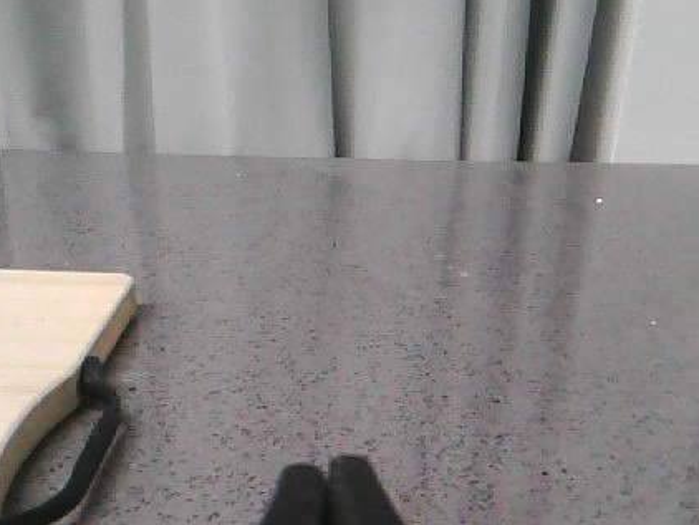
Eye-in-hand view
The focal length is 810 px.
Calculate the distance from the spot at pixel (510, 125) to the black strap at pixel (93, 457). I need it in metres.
~0.540 m
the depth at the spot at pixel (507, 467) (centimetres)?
~28.5 cm
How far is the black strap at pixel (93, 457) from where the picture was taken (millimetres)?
~261 mm
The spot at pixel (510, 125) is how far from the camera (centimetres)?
~71.7 cm
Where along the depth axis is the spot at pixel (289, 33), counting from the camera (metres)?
~0.680 m
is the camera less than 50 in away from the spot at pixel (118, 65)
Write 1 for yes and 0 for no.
1
